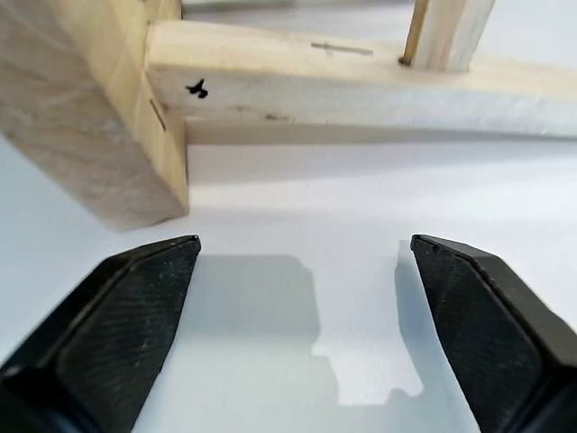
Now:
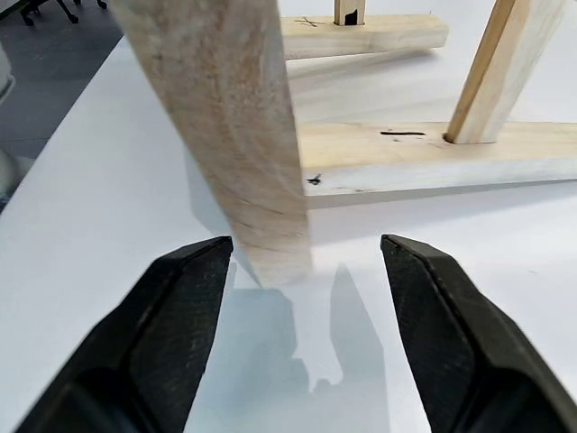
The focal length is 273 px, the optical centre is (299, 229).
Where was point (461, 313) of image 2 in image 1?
on the gripper
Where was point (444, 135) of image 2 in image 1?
moved
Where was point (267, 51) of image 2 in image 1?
out of view
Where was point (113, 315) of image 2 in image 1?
on the gripper
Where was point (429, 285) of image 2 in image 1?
on the gripper
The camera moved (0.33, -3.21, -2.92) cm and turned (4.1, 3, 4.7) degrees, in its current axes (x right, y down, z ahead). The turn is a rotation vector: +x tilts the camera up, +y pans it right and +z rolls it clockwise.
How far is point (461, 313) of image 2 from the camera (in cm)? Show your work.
Match in image 1: it moves with the camera, so can't triangulate
Depth by eye ~ 5.6 cm
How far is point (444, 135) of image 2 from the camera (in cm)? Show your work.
Match in image 1: it moved, so can't triangulate
Depth by eye ~ 14.0 cm
